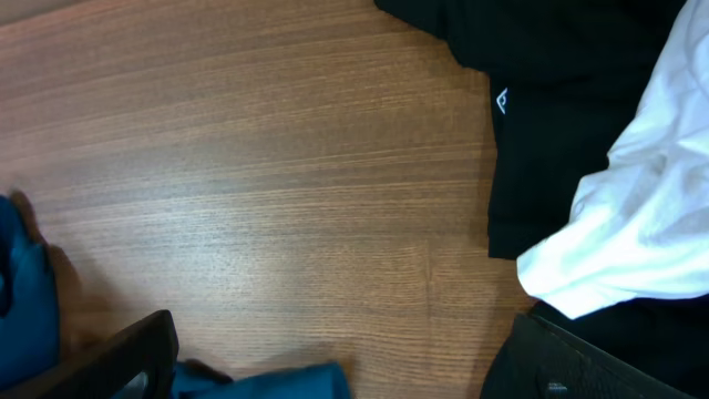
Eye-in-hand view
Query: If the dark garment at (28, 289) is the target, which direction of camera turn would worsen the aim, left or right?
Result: right
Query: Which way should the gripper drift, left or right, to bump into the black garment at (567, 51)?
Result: right
